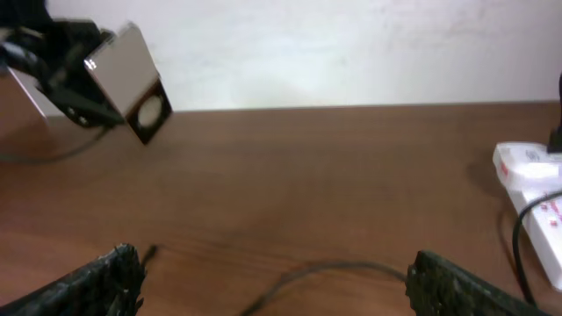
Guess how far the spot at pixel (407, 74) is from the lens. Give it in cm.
55.0 cm
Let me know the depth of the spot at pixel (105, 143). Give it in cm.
67.1 cm
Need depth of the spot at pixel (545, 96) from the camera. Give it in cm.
50.5 cm
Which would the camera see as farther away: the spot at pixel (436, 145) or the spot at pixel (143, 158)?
the spot at pixel (143, 158)
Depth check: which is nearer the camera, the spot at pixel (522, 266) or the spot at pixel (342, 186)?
the spot at pixel (522, 266)
